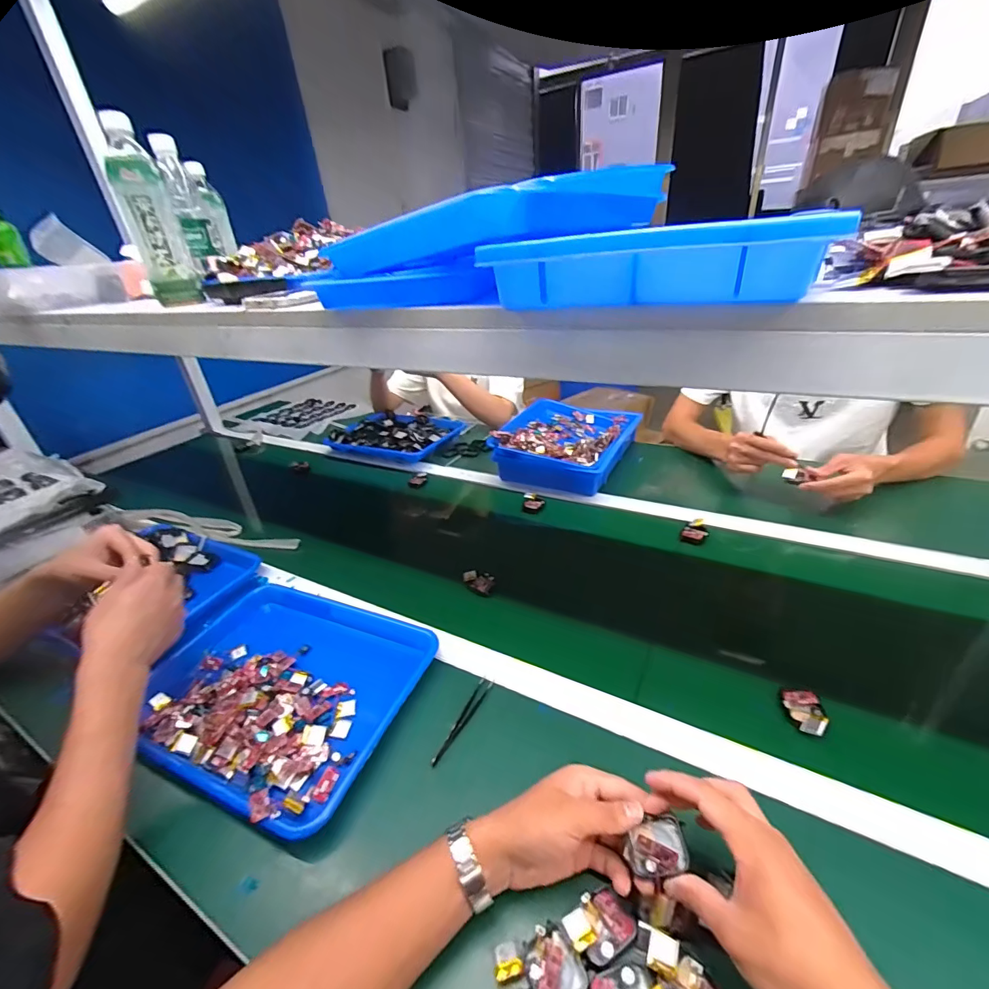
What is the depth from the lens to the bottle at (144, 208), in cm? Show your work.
Opposite edges: (108, 109), (181, 306)
Actual size parallel to the image plane ~ 28.6 cm
Size in the image = sqrt((181 - 108)**2 + (306 - 109)**2) = 210 px
Focal length ~ 440 px
Depth = focal length * actual size / size in the image = 440 * 28.6 / 210 = 59.9 cm
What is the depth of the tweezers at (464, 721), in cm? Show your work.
Opposite edges: (488, 680), (432, 767)
Actual size parallel to the image plane ~ 11.9 cm
Size in the image = sqrt((488 - 432)**2 + (767 - 680)**2) = 103 px
Depth = focal length * actual size / size in the image = 440 * 11.9 / 103 = 50.8 cm
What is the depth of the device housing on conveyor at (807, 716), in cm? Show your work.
Opposite edges: (793, 689), (817, 737)
Actual size parallel to the image plane ~ 5.8 cm
Size in the image = sqrt((817 - 793)**2 + (737 - 689)**2) = 54 px
Depth = focal length * actual size / size in the image = 440 * 5.8 / 54 = 47.3 cm
